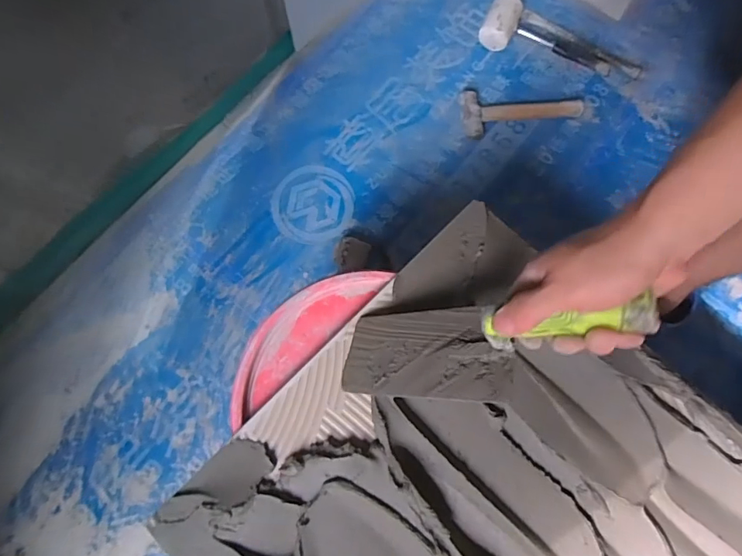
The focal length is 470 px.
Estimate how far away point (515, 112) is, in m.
0.980
